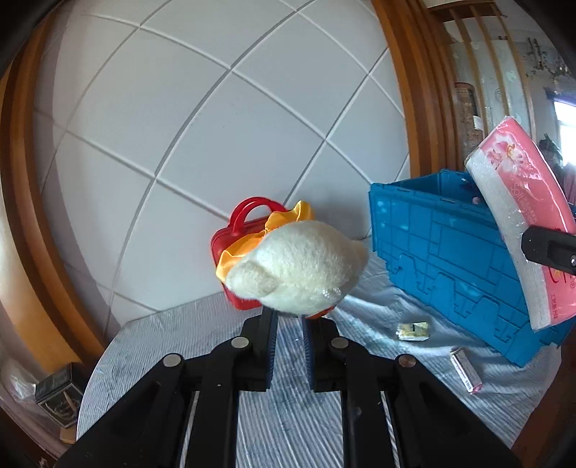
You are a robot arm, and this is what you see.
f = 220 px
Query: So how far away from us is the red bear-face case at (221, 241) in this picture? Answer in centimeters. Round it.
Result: 55 cm.
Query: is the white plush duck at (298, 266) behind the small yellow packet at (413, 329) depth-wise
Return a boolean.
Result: False
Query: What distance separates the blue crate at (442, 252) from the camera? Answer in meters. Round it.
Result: 0.36 m.
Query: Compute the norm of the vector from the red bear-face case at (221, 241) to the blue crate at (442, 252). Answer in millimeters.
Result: 512 mm.
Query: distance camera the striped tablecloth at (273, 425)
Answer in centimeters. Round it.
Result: 30 cm.
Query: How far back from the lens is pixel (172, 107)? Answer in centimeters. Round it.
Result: 51 cm.
